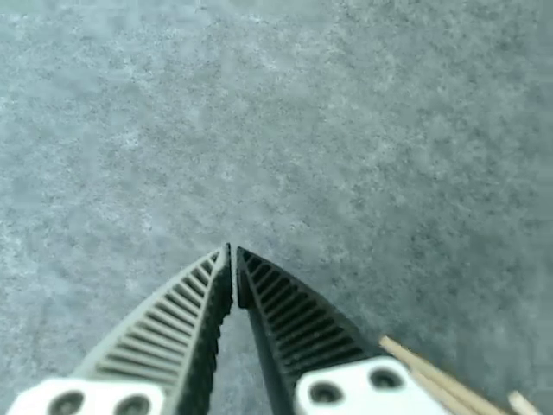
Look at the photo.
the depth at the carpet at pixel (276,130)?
Around 157 millimeters.

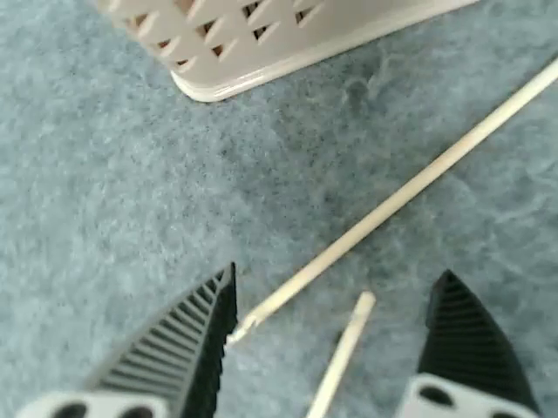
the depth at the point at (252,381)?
Around 153 millimeters.

